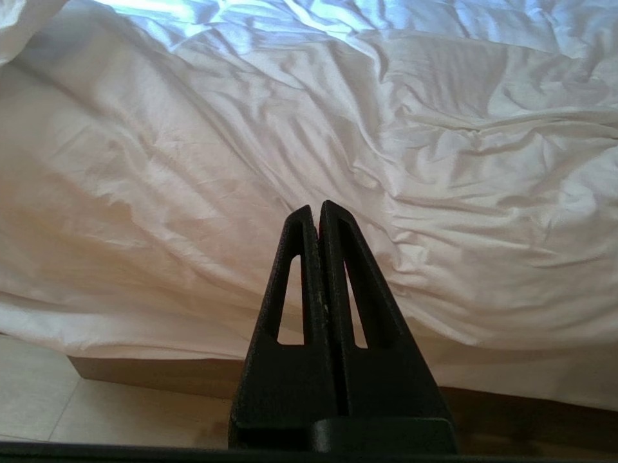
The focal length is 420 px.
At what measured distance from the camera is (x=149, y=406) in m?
0.80

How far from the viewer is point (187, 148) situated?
1.320 feet

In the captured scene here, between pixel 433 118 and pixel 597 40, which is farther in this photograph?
pixel 597 40

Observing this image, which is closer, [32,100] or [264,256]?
[264,256]

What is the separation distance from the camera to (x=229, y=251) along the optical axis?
1.308 feet

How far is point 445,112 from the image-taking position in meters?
0.49

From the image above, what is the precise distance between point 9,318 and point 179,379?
318mm

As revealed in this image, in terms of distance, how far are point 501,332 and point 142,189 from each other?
366 mm

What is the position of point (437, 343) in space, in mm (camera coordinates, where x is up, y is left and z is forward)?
(-126, -142, 482)

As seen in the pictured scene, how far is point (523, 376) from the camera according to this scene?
512 millimetres

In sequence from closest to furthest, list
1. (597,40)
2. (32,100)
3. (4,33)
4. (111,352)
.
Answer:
(4,33) < (32,100) < (111,352) < (597,40)

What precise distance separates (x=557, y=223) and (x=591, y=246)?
36 mm

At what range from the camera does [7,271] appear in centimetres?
52.4

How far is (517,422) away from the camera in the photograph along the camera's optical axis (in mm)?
786

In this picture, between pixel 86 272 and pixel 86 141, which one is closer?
pixel 86 141

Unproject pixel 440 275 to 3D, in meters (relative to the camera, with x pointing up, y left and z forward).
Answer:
(-0.040, -0.116, 0.387)

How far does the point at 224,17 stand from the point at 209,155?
44.2 centimetres

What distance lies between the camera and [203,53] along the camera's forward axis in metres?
0.58

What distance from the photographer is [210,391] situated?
802 mm

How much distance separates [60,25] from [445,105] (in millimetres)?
463

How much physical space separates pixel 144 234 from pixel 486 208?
1.067 feet

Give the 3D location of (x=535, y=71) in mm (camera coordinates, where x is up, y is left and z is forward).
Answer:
(219, -307, 601)

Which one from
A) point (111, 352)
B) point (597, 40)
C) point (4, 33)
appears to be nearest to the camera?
point (4, 33)
